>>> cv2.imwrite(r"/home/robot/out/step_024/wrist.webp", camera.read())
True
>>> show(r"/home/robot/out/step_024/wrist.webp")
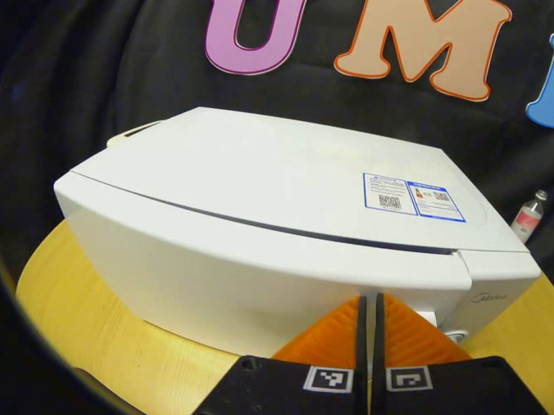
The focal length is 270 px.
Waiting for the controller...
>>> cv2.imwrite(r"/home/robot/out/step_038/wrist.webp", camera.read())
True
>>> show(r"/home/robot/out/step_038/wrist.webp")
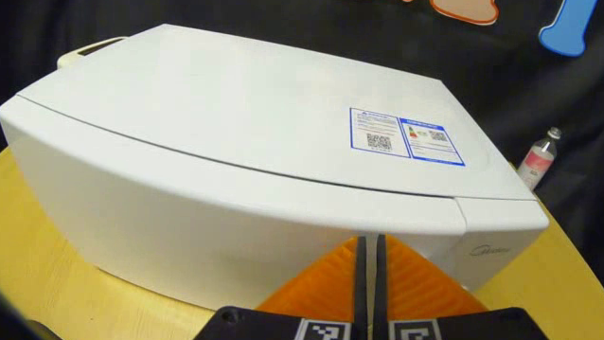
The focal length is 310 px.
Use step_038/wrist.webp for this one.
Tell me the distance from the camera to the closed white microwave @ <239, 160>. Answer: 16.5 cm
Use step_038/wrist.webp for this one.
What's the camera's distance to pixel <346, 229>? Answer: 14.9 cm
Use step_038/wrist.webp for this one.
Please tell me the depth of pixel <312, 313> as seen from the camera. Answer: 9.4 cm
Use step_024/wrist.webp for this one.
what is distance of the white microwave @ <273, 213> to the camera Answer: 17.6 cm
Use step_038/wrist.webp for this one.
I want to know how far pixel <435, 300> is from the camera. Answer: 9.2 cm
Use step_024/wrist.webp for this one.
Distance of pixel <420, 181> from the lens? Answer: 23.1 cm
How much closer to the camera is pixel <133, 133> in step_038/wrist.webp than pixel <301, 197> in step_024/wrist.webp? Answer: 3.1 cm
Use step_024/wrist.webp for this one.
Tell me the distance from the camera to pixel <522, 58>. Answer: 30.7 cm
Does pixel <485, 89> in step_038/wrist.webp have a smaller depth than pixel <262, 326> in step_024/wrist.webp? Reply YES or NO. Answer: NO
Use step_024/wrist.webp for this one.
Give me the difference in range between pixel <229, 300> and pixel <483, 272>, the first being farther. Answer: 5.1 cm
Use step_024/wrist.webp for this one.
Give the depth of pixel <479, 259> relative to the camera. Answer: 13.6 cm
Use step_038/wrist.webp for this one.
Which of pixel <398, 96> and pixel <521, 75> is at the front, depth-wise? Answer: pixel <398, 96>
